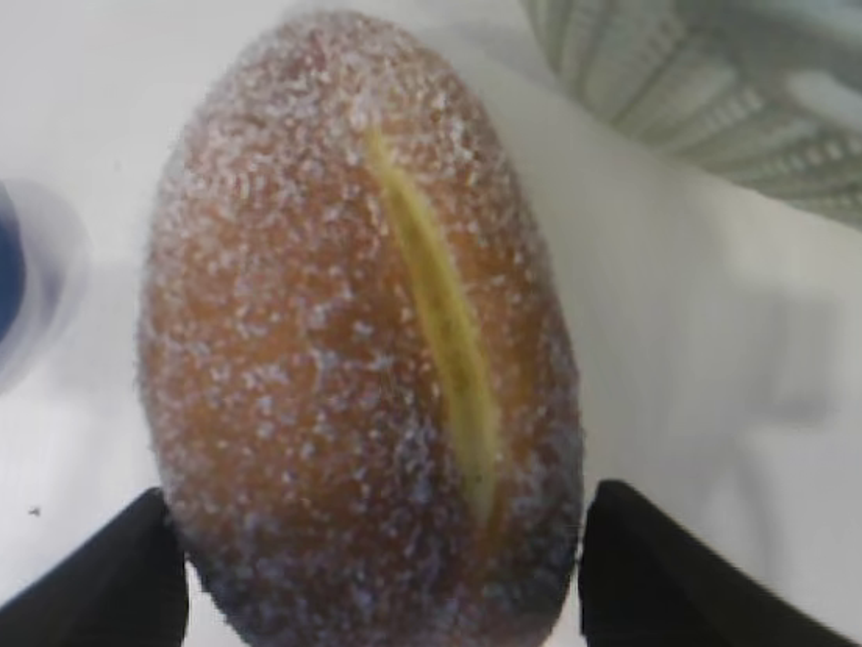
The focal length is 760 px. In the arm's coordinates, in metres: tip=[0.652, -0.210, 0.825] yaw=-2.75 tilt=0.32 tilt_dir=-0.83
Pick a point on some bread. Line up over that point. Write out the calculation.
Bread: pixel (355, 360)
Going straight down, the gripper lands at: (379, 505)
Gap right in the image ≈ -0.001 m
Gap up in the image ≈ 0.027 m
Image right, in the arm's axes = (cos(yaw), sin(yaw)) = (cos(-2.75), sin(-2.75)) = (-0.924, -0.382)
Image up, in the arm's axes = (-sin(yaw), cos(yaw)) = (0.382, -0.924)
Move = gap right × image right + gap up × image up = -0.001 × (-0.924, -0.382) + 0.027 × (0.382, -0.924) = (0.011, -0.025) m
Goal = tip + move = (0.652, -0.210) + (0.011, -0.025) = (0.663, -0.235) m
Distance to move = √(0.011² + (-0.025)²) = 0.027 m
Lined up before the move (within 0.02 m)? 0.027 ≥ 0.02, so no
